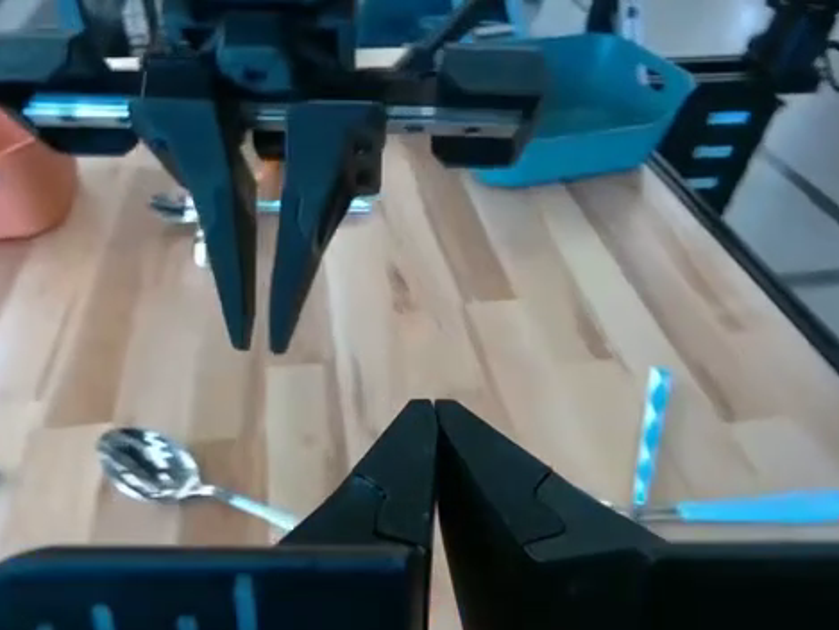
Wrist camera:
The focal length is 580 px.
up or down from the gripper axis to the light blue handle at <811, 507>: Down.
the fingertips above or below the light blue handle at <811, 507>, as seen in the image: Above.
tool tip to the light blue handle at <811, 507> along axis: 149 mm.
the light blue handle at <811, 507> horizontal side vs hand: Right.
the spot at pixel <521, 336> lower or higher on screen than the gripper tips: Higher.
